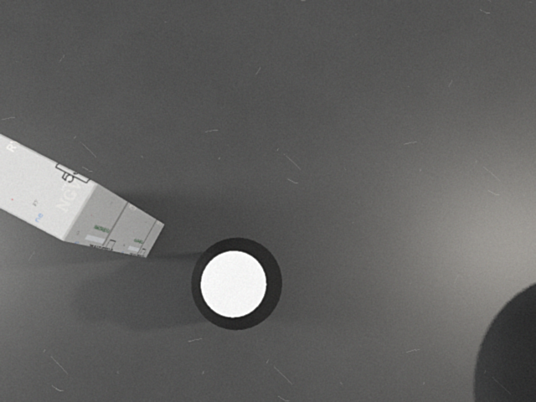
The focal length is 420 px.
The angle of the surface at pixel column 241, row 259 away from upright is 90°.
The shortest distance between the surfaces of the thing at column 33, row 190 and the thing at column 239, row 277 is 5 cm.
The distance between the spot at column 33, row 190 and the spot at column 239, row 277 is 10 cm.
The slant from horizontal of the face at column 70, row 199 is 0°.
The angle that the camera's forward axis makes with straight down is 11°.
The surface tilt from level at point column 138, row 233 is 90°.
